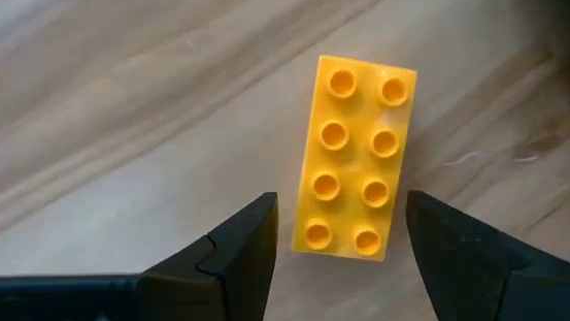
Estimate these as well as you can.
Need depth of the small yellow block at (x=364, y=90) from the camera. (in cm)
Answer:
10.5
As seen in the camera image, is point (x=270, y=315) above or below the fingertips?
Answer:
Below.
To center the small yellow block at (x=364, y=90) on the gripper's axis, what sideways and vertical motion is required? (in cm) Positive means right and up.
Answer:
[0.5, 3.6]
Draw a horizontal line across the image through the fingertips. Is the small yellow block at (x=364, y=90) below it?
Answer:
No.
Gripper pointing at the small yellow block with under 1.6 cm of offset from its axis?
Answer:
No.
